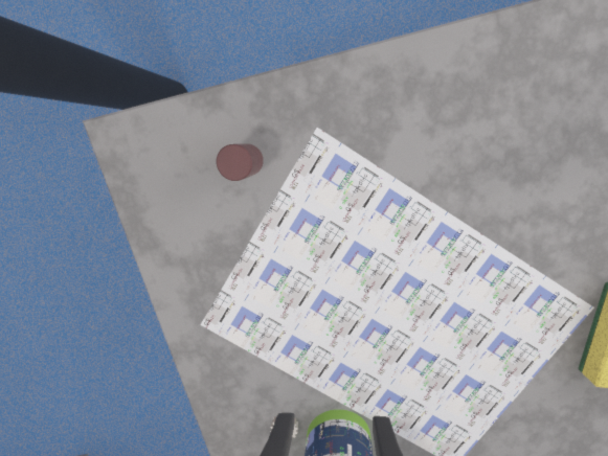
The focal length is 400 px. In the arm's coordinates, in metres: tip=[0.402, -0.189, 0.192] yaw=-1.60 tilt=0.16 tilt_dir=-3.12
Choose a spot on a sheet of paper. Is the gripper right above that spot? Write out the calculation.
Sheet of paper: at (390, 302)
Where the gripper would land: (336, 248)
Gap right in the picture ≈ 0.051 m
Gap up in the picture ≈ -0.051 m
Picture right, in the arm's axes = (cos(yaw), sin(yaw)) = (cos(-1.60), sin(-1.60)) = (-0.029, -1.000)
Picture up, in the arm's axes = (-sin(yaw), cos(yaw)) = (1.000, -0.029)
Move = gap right * picture right + gap up * picture up = 0.051 * (-0.029, -1.000) + (-0.051) * (1.000, -0.029) = (-0.052, -0.050) m
Goal = tip + move = (0.402, -0.189) + (-0.052, -0.050) = (0.350, -0.239) m
Distance to move = sqrt((-0.052)^2 + (-0.050)^2) = 0.072 m
Lined up (within 0.02 m)? 0.072 >= 0.02, so no
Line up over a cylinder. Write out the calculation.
Cylinder: at (239, 161)
Where the gripper would land: (336, 248)
Gap right in the picture ≈ -0.072 m
Gap up in the picture ≈ 0.076 m
Picture right, in the arm's axes = (cos(yaw), sin(yaw)) = (cos(-1.60), sin(-1.60)) = (-0.029, -1.000)
Picture up, in the arm's axes = (-sin(yaw), cos(yaw)) = (1.000, -0.029)
Move = gap right * picture right + gap up * picture up = -0.072 * (-0.029, -1.000) + 0.076 * (1.000, -0.029) = (0.078, 0.070) m
Goal = tip + move = (0.402, -0.189) + (0.078, 0.070) = (0.480, -0.119) m
Distance to move = sqrt(0.078^2 + 0.070^2) = 0.105 m
Lined up to begin with (within 0.02 m)? 0.105 >= 0.02, so no
